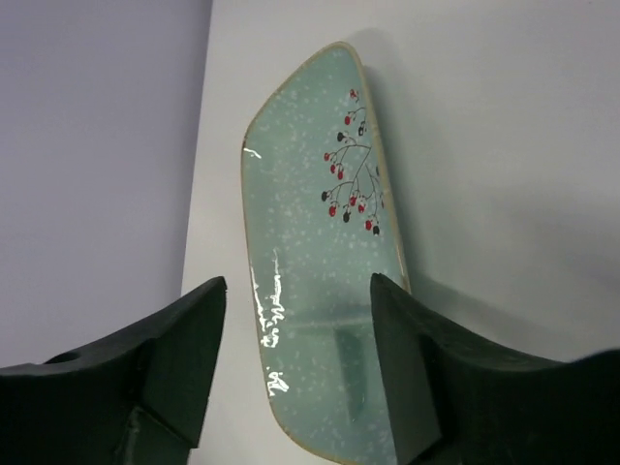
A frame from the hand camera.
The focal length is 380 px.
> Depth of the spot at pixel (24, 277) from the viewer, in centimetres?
40.1
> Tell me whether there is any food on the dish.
No, there isn't.
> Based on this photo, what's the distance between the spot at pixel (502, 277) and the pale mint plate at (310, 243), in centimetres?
10.6
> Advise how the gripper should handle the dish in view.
Grip its rim gently; it may be breakable.
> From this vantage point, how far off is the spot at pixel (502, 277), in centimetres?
14.9
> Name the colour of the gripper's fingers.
Black
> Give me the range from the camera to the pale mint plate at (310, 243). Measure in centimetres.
22.3
